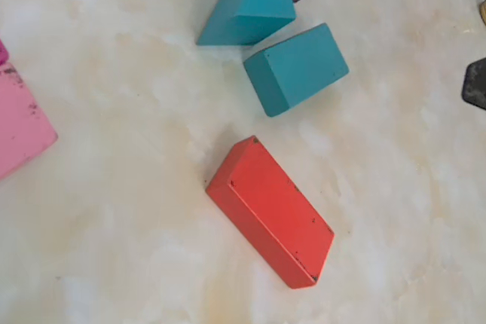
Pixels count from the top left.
<question>Could a parallel gripper set to 6 cm close around the teal block at x=292, y=69? Return JSON.</question>
<answer>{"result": true}</answer>
<question>The teal block at x=292, y=69 is how far from the camera? Measure in centimeters. Return JSON.</question>
<answer>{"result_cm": 25.0}</answer>
